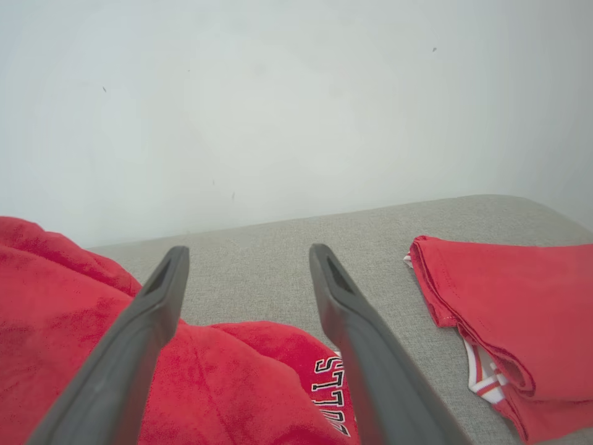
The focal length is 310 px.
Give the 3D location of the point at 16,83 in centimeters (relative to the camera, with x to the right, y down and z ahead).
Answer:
(-51.3, -26.0, 50.6)

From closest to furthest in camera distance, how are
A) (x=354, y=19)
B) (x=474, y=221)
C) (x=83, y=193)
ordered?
(x=474, y=221) < (x=354, y=19) < (x=83, y=193)

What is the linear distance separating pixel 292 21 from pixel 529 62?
1.247 feet

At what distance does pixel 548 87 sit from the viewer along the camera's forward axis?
54.0 cm

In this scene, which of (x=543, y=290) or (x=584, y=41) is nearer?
(x=543, y=290)

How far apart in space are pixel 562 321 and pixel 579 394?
0.193 feet

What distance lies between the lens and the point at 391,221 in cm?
42.9

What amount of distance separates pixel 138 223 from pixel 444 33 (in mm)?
652

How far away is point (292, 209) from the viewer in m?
0.625

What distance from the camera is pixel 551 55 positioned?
519 millimetres

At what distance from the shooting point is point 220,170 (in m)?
0.588

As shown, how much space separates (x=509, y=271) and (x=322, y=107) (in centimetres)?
38.5

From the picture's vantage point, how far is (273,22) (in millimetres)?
492

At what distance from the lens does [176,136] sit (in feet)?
1.830

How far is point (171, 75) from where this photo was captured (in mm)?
516

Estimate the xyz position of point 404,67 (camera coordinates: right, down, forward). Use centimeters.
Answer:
(17.2, -24.8, 52.4)

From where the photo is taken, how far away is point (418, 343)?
24.6 centimetres

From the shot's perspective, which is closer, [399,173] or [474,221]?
[474,221]

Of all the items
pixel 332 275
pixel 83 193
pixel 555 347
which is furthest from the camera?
pixel 83 193

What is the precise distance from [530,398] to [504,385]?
16mm

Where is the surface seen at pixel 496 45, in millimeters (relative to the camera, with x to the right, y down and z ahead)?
(310, -274, 514)

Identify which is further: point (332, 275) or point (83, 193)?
point (83, 193)

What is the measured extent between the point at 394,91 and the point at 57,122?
2.024 feet
